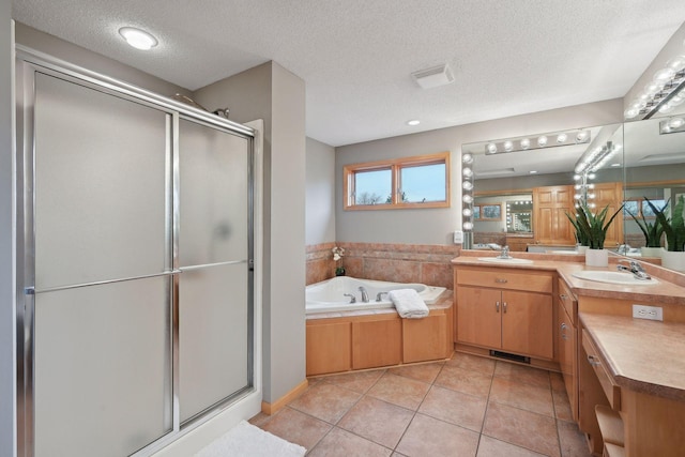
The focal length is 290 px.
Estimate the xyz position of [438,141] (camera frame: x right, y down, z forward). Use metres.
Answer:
(1.11, -1.01, 3.38)

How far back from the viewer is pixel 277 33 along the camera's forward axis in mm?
1696

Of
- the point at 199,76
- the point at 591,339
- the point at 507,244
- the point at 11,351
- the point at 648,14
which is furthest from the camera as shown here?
the point at 507,244

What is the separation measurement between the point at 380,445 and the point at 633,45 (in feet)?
9.29

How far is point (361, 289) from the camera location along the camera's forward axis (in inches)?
136

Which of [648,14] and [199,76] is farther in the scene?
[199,76]

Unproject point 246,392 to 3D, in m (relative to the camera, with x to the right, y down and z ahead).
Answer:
(-0.64, 1.09, 1.93)

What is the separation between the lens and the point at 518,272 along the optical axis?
256cm

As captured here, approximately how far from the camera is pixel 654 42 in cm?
174

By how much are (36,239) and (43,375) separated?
53 centimetres

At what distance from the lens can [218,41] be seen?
69.5 inches

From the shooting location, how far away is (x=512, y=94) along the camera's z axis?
247 cm

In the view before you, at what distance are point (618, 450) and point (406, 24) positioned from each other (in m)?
2.18

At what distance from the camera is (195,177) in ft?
5.47

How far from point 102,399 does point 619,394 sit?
206 cm

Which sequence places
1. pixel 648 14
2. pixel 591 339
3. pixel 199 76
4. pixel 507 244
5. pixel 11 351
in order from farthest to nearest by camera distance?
pixel 507 244 > pixel 199 76 > pixel 648 14 > pixel 591 339 > pixel 11 351

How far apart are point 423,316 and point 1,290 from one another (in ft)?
8.34

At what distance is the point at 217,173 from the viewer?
1.79m

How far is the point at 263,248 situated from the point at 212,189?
50 centimetres

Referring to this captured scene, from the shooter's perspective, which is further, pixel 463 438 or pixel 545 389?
pixel 545 389

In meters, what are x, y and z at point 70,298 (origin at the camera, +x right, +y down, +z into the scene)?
(-1.13, 0.29, 1.21)

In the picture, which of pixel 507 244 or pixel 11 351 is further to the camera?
pixel 507 244

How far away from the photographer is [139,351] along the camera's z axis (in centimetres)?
143
